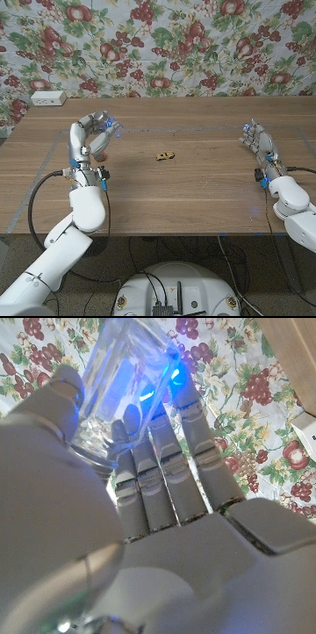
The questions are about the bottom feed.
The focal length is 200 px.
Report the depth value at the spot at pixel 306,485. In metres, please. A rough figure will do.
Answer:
0.65 metres or so.
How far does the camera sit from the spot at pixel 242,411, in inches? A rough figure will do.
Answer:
That's 23 inches.
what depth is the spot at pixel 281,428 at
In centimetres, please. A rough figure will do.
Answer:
Looks like 59 centimetres.
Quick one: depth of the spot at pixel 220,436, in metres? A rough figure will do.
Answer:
It's about 0.61 metres away.
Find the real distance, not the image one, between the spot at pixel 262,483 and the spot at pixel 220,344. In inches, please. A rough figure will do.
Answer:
About 16 inches.
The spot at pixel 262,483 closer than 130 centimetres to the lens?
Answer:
Yes
